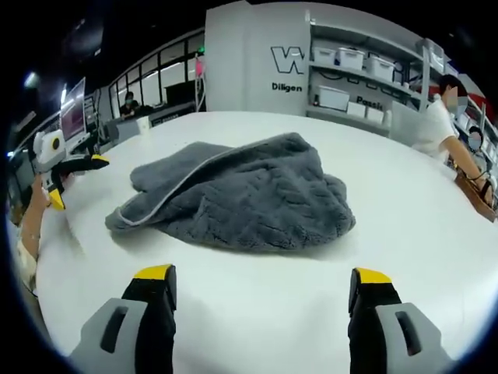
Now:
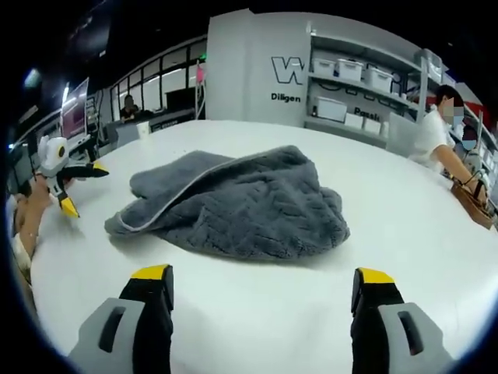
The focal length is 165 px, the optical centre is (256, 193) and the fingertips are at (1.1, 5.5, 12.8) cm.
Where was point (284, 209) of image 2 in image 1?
[287, 197]
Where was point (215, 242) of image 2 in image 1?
[216, 233]
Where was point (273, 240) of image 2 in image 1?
[276, 230]
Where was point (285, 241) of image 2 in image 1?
[289, 231]
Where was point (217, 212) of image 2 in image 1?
[217, 200]
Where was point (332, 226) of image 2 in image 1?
[337, 214]
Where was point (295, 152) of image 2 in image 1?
[298, 139]
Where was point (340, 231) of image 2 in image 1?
[345, 220]
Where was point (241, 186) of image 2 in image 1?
[242, 174]
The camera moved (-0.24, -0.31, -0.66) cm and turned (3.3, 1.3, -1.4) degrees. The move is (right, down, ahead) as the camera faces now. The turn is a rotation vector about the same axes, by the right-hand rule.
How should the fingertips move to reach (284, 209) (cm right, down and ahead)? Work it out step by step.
In image 1: (287, 197)
Lens distortion: small
Without the rotation = (287, 197) rotated by (-3.3, -1.3, 1.4) degrees = (283, 207)
Parallax in y = 207 - 209 = -2 px, too small to triangulate
Depth by eye ≈ 20.1 cm
Right of the camera = (x - centre x) × depth / focal length = (284 - 256) × 20.1 / 165 = 3.4 cm
Down from the camera = (y - centre y) × depth / focal length = (209 - 193) × 20.1 / 165 = 1.9 cm
Offset = (right, down, depth) - fingertips = (3.4, 1.9, 20.1) - (1.1, 5.5, 12.8) = (2.3, -3.6, 7.3) cm
Between the fingers? no
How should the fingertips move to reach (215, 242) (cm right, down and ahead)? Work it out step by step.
In image 1: (216, 233)
Lens distortion: small
Without the rotation = (216, 233) rotated by (-3.3, -1.3, 1.4) degrees = (210, 242)
Parallax in x = 210 - 215 = -5 px, too small to triangulate
Depth by eye ≈ 17.5 cm
Right of the camera ≈ -4.7 cm
Down from the camera ≈ 5.5 cm
Offset = (right, down, depth) - fingertips = (-4.7, 5.5, 17.5) - (1.1, 5.5, 12.8) = (-5.8, 0.0, 4.7) cm
Between the fingers? no
